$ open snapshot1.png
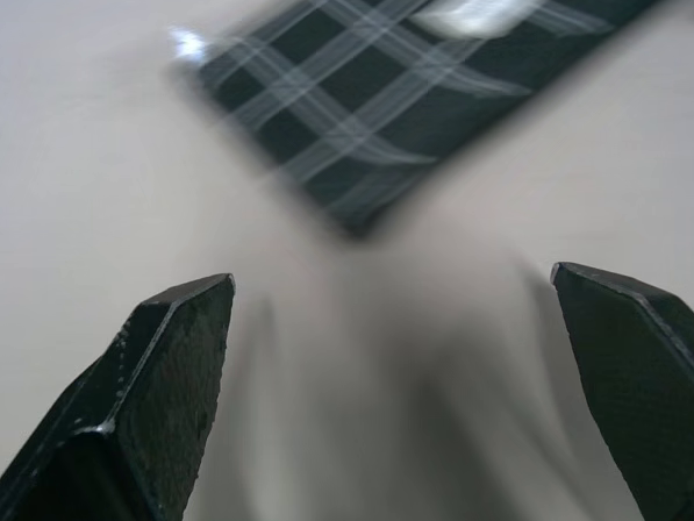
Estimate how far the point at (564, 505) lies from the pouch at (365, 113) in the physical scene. About 5.0 inches apart.
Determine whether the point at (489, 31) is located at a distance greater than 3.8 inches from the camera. Yes
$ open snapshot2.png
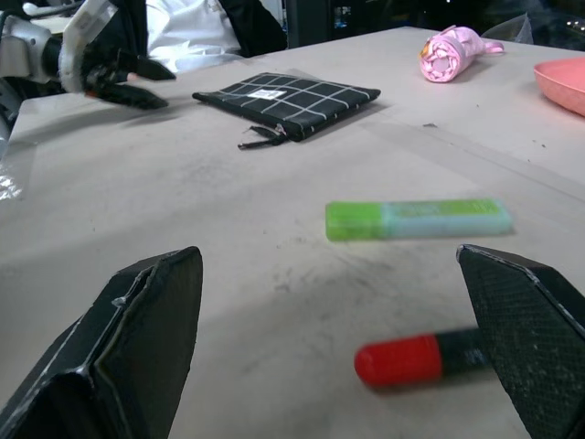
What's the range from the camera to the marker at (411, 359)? It's 5.6 inches away.
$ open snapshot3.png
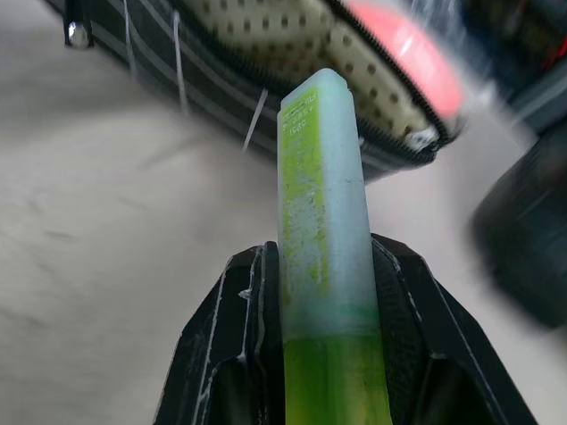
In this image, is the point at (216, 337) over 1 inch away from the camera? Yes
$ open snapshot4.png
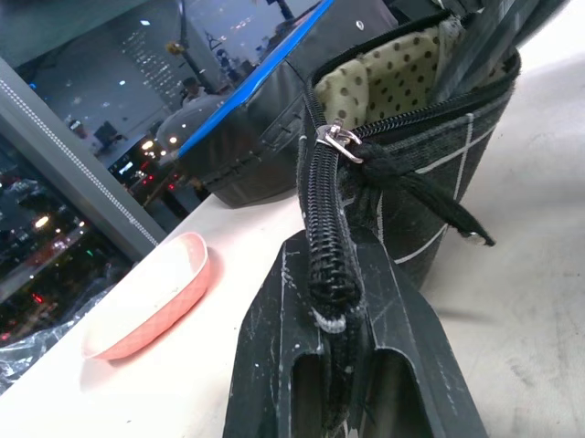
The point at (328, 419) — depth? That's 2.6 inches.
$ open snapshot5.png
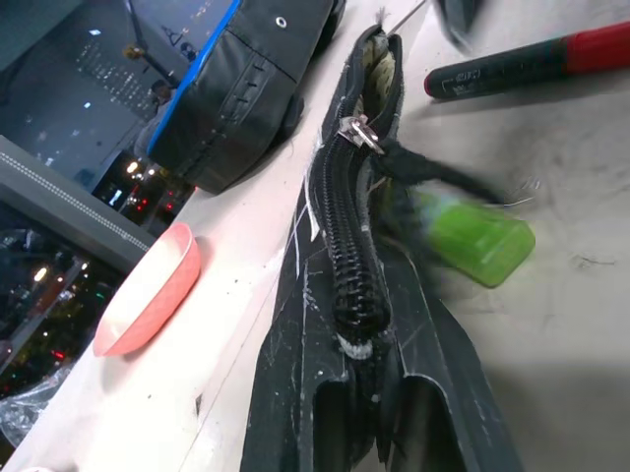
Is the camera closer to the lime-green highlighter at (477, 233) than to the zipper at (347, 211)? No
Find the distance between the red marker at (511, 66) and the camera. Roughly 7.4 inches from the viewpoint.
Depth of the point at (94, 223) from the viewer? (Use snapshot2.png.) Close to 10.5 inches.
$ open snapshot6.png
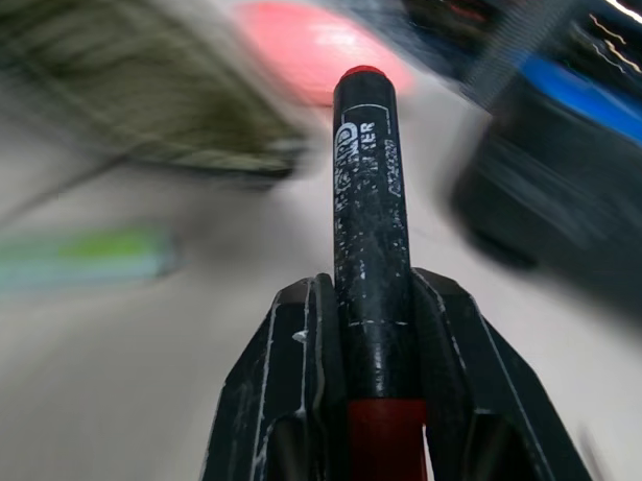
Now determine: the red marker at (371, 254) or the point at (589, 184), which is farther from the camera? The point at (589, 184) is deeper.
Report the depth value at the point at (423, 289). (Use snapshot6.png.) Roughly 3.3 inches.
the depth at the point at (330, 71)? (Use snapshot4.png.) Close to 6.4 inches.
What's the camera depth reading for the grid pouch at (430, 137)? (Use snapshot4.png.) I'd estimate 4.3 inches.
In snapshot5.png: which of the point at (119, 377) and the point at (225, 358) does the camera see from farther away The point at (119, 377) is more distant.
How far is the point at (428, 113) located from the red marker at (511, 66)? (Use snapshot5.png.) approx 2.3 inches
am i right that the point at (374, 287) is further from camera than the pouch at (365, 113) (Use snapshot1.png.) No
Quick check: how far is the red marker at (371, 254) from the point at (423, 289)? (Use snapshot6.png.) About 0.6 inches.
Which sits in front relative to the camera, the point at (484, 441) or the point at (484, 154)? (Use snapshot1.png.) The point at (484, 441) is nearer.
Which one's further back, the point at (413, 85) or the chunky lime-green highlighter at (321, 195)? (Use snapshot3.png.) The point at (413, 85), by depth.
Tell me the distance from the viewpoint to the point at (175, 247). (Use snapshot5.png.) I'd estimate 17.5 inches.
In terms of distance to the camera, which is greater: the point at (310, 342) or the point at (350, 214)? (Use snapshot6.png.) The farther one is the point at (350, 214).
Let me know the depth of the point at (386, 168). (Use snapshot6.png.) Depth: 4.2 inches.
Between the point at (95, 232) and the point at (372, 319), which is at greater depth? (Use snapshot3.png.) The point at (95, 232), I'd say.
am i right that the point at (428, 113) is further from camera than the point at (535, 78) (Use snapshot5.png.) Yes
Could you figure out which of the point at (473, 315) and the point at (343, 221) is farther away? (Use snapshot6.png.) The point at (343, 221) is deeper.
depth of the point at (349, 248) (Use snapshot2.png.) It's about 8.6 inches away.
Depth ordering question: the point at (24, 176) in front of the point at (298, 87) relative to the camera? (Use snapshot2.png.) Yes
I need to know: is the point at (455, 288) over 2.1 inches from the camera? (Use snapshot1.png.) Yes
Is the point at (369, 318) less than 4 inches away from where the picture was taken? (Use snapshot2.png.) No
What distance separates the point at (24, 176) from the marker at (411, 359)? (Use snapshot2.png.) I'd say 15.2 inches.
